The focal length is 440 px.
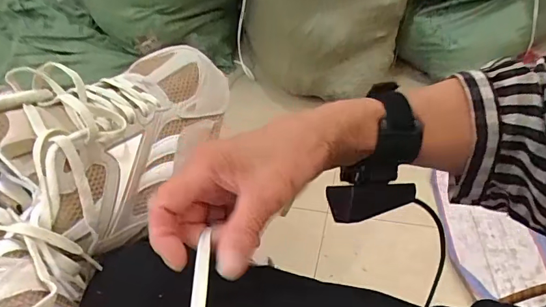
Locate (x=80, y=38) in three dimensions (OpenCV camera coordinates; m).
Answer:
(-0.618, -0.367, 1.492)

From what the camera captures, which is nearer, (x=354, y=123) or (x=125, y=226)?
(x=354, y=123)

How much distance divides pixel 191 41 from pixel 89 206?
1.059 m

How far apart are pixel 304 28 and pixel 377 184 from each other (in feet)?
2.253

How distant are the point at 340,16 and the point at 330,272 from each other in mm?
521

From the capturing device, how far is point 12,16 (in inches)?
61.59

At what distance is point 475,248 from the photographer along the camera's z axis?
2.681ft

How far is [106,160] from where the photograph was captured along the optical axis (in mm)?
346

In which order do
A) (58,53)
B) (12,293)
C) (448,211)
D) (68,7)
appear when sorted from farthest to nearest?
(68,7), (58,53), (448,211), (12,293)

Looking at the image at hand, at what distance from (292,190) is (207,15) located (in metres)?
1.035

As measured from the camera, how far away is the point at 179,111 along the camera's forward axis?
0.402 meters

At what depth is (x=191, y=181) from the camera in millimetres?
272

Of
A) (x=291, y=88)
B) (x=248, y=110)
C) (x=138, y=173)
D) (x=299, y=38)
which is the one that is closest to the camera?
(x=138, y=173)

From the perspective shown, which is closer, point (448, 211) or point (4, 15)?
point (448, 211)

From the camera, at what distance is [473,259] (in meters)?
0.810

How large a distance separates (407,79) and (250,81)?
1.401 ft

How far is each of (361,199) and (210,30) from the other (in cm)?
104.0

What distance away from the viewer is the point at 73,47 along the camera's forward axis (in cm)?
150.7

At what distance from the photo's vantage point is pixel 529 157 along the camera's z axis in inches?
12.24

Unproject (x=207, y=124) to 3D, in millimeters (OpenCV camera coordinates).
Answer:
(-60, -26, 416)

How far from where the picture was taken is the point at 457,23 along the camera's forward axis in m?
1.013

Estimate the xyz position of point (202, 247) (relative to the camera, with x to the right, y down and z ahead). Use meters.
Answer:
(-0.043, 0.059, 0.276)

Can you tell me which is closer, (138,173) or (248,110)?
(138,173)
